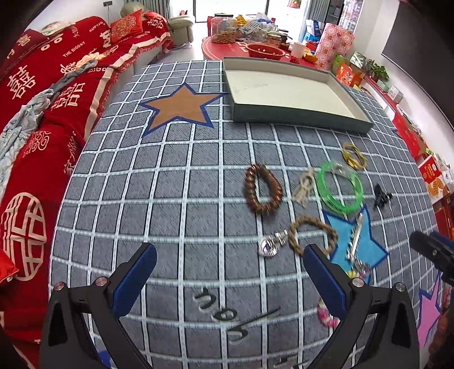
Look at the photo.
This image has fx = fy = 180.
**Question:** What's the minimum gripper opening that fits around the blurred silver charm at (269, 245), in cm? Digits only.
**Answer:** 2.0

**Question:** What's the depth to the blurred silver charm at (269, 245), in cm? Digits only.
**Answer:** 16.6

